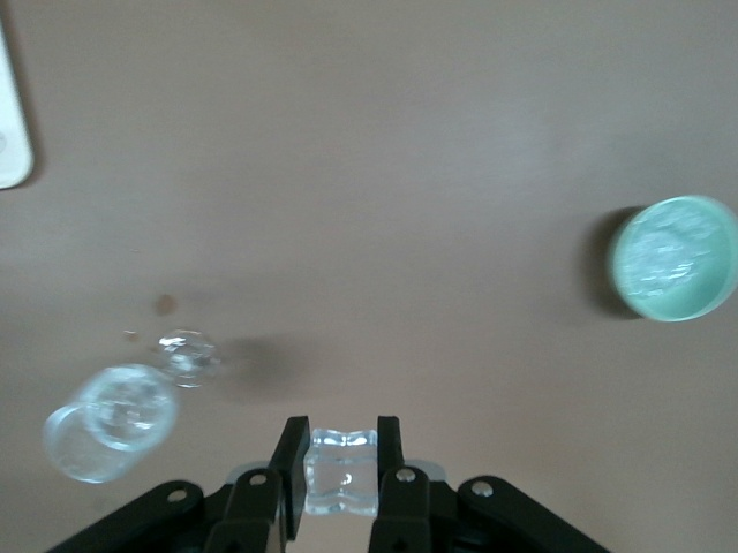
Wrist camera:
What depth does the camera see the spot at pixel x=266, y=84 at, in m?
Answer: 0.485 metres.
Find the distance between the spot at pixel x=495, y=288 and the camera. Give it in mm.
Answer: 527 millimetres.
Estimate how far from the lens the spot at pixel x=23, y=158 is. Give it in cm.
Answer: 48.1 centimetres.
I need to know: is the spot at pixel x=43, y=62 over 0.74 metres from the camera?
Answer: No.
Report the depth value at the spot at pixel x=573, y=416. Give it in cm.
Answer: 55.4 centimetres.
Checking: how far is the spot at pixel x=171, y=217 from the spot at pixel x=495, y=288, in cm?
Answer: 38.1 centimetres.
